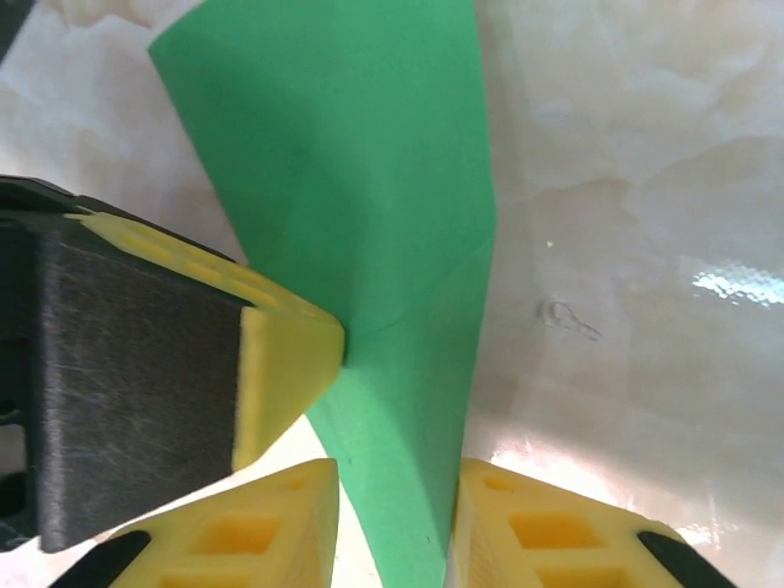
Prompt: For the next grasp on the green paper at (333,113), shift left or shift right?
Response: left

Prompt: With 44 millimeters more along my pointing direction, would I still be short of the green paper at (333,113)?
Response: yes

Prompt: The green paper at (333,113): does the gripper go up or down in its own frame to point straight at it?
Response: up

